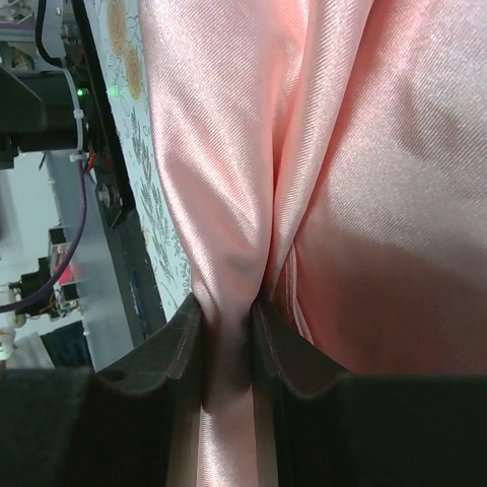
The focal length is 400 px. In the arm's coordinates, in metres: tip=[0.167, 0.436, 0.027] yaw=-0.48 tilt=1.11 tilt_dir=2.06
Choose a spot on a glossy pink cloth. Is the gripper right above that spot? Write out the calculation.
Glossy pink cloth: pixel (356, 151)
Going straight down, the gripper lands at: (258, 291)
Error right in the picture ≈ 0.045 m
Error up in the picture ≈ 0.057 m
Picture right, in the arm's axes = (cos(yaw), sin(yaw)) = (cos(-0.48), sin(-0.48)) = (0.887, -0.462)
Picture up, in the arm's axes = (-sin(yaw), cos(yaw)) = (0.462, 0.887)
Move = error right × picture right + error up × picture up = 0.045 × (0.887, -0.462) + 0.057 × (0.462, 0.887) = (0.066, 0.030) m
New position = tip + move = (0.167, 0.436) + (0.066, 0.030) = (0.233, 0.466) m
Distance to move = √(0.066² + 0.030²) = 0.072 m
Lined up (within 0.02 m)? 0.072 ≥ 0.02, so no
